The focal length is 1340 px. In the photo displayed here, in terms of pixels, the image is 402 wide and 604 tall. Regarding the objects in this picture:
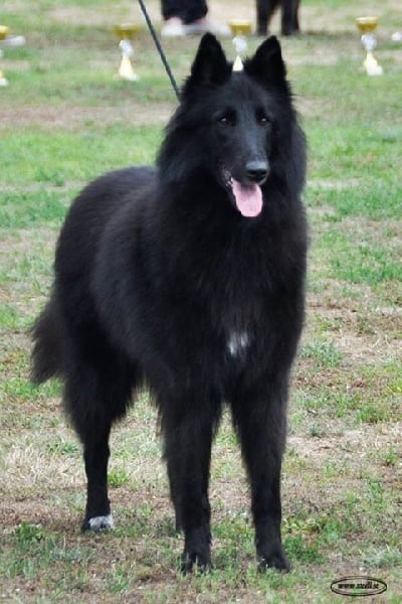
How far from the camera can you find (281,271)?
4879 millimetres

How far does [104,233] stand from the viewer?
213 inches

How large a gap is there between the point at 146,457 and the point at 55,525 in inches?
33.5

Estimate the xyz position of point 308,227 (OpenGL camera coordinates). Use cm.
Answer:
(41, 28, -507)

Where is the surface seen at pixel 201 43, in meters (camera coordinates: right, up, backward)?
(0.00, 0.93, -4.80)

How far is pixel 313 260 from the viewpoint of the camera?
1025 centimetres

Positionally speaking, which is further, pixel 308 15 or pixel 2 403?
pixel 308 15

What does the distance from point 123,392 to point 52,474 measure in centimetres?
75

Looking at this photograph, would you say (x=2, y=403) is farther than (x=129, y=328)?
Yes

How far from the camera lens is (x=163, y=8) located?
23.2 meters

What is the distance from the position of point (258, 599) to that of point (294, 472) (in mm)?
1546

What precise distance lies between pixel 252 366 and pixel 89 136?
35.7 ft

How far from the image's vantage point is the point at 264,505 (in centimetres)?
502

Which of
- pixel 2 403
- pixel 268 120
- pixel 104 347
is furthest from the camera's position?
pixel 2 403

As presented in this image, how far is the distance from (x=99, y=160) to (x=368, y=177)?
9.30 feet

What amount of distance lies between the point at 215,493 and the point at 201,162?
1.80 metres

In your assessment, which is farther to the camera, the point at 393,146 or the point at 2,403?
the point at 393,146

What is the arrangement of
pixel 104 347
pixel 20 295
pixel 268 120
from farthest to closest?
pixel 20 295, pixel 104 347, pixel 268 120

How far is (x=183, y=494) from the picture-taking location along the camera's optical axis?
16.4 feet

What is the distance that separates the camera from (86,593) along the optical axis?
15.6 ft

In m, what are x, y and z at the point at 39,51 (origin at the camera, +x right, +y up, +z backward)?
(-2.65, 4.10, -21.95)

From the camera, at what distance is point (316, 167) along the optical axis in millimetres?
13492

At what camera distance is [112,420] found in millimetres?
5734
